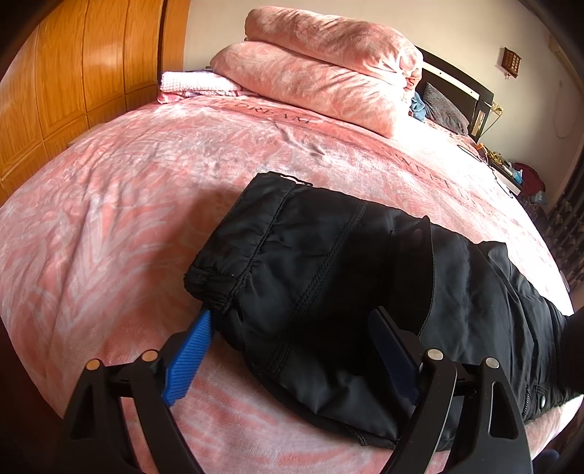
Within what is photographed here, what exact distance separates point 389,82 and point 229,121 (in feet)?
1.601

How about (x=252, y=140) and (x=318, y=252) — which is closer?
(x=318, y=252)

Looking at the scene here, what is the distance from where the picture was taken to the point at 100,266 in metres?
0.147

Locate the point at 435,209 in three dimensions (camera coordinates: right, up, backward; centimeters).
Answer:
(23.8, 6.4, -31.4)

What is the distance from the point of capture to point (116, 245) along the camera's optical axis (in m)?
0.165

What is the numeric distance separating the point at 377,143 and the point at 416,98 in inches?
45.08

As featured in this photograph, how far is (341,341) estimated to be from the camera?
0.422 feet

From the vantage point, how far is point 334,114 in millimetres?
527

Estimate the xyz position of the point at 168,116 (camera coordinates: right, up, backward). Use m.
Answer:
(-0.291, 0.310, -0.401)

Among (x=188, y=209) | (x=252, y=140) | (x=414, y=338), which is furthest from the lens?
(x=252, y=140)

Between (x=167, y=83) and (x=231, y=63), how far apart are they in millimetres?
216

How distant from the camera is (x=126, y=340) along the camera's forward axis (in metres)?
0.118

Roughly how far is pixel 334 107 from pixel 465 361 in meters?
0.612

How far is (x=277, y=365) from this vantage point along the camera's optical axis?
0.107 m

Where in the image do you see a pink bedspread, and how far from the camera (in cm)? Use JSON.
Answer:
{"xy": [146, 190], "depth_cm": 21.9}

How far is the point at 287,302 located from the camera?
132 millimetres

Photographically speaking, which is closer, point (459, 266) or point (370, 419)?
point (370, 419)

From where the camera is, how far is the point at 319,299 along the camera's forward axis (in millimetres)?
141
